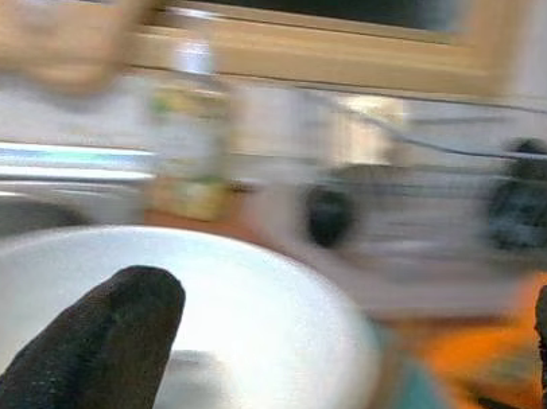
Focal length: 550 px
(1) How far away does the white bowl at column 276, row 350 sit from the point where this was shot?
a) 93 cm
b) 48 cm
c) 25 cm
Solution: c
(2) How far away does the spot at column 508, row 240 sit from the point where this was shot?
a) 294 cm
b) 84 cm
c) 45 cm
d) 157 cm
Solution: c
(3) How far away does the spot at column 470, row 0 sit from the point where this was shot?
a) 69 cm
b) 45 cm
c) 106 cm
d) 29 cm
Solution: a
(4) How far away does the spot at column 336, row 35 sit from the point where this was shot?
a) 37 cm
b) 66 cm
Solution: b
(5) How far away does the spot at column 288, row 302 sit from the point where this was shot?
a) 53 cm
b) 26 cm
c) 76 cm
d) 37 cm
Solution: b
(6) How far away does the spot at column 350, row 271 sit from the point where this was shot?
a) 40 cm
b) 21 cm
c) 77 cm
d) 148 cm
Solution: a
